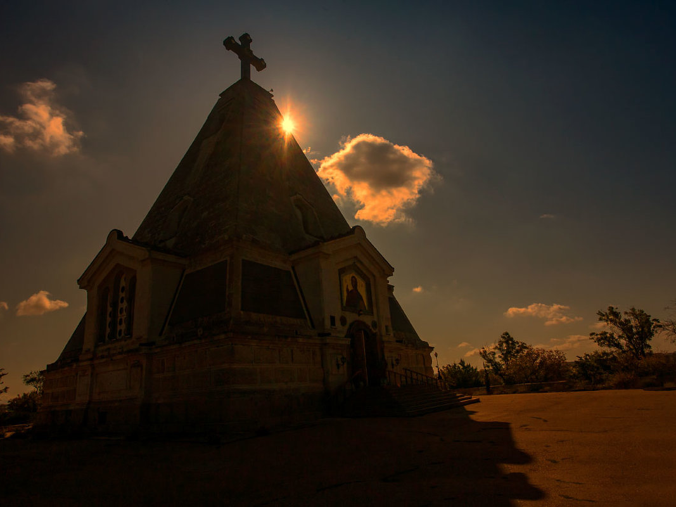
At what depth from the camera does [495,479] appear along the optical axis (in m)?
5.22

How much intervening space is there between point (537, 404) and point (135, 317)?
1516 centimetres

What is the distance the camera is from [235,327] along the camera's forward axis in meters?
12.1

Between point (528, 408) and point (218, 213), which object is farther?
point (218, 213)

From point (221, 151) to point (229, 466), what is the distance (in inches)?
619

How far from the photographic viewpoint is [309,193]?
68.9ft

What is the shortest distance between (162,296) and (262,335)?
16.2 ft

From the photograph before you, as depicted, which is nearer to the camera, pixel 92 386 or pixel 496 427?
pixel 496 427

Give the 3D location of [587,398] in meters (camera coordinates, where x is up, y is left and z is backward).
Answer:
(-5.39, -9.25, -14.34)

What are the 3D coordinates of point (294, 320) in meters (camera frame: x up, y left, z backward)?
(-2.50, 1.62, -14.54)

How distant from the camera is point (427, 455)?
702cm

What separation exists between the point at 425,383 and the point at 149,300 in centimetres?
1219

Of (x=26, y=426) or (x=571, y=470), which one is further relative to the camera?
(x=26, y=426)

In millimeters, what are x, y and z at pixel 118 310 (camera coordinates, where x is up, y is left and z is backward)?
(-2394, 9292, -16470)

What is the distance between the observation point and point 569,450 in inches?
259

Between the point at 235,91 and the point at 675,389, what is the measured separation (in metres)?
26.0

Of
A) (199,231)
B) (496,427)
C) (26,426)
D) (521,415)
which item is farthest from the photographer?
(26,426)

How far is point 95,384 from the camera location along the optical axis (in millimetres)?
15770

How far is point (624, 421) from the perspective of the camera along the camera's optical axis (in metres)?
8.90

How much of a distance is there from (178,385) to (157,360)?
1.57 metres

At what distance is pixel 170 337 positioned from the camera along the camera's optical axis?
13822 millimetres

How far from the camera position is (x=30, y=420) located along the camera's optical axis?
26660mm

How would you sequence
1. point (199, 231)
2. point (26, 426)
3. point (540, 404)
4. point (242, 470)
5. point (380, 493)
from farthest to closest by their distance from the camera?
point (26, 426)
point (199, 231)
point (540, 404)
point (242, 470)
point (380, 493)
